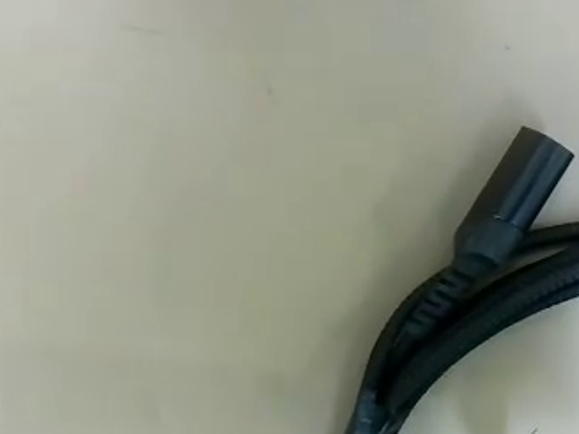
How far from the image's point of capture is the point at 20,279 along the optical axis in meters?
0.169

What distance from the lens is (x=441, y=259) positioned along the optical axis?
0.505ft

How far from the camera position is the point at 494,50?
0.475 feet

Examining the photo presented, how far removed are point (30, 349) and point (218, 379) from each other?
0.186 feet

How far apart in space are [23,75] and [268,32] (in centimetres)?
6.7

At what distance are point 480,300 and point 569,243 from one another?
2.7cm

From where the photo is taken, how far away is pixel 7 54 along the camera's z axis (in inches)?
6.30

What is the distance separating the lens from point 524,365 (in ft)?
0.508

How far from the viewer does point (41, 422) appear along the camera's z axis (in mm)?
176

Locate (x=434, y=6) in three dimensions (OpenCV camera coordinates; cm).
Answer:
(3.4, -5.1, 14.5)

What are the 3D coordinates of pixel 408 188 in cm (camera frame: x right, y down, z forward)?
(2.8, -0.7, 15.2)

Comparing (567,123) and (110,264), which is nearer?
(567,123)

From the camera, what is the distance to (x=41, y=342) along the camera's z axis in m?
0.172

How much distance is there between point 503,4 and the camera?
0.469ft

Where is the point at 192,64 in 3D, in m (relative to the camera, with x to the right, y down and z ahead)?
(-0.024, -0.038, 0.155)

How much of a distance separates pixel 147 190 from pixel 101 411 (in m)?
0.065

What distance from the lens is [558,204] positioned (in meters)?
0.148

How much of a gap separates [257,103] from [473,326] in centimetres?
7.4

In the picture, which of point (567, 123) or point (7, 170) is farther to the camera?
point (7, 170)

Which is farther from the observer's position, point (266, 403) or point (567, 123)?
point (266, 403)
